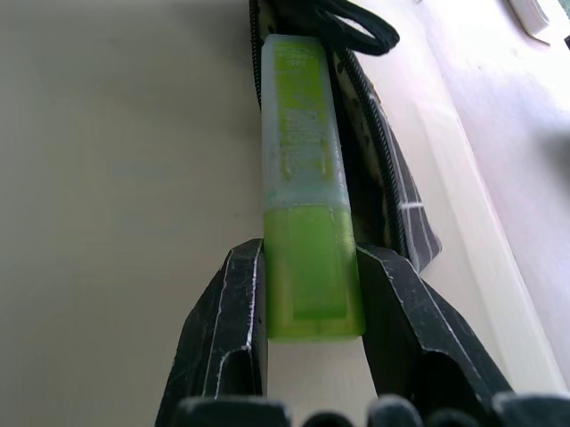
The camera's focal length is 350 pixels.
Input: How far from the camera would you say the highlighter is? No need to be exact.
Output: 10 centimetres
